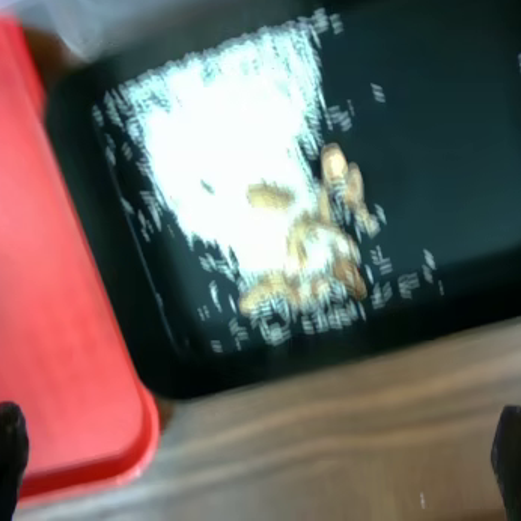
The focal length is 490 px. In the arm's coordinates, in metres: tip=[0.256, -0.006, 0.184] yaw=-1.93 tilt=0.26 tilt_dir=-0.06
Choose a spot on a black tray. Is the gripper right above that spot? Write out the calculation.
Black tray: pixel (496, 151)
Where the gripper would land: (286, 252)
Gap right in the image ≈ 0.110 m
Gap up in the image ≈ 0.057 m
Image right, in the arm's axes = (cos(yaw), sin(yaw)) = (cos(-1.93), sin(-1.93)) = (-0.352, -0.936)
Image up, in the arm's axes = (-sin(yaw), cos(yaw)) = (0.936, -0.352)
Move = gap right * image right + gap up * image up = 0.110 * (-0.352, -0.936) + 0.057 * (0.936, -0.352) = (0.015, -0.123) m
New position = tip + move = (0.256, -0.006) + (0.015, -0.123) = (0.271, -0.129) m
Distance to move = sqrt(0.015^2 + (-0.123)^2) = 0.124 m
Lined up (within 0.02 m)? 0.124 >= 0.02, so no
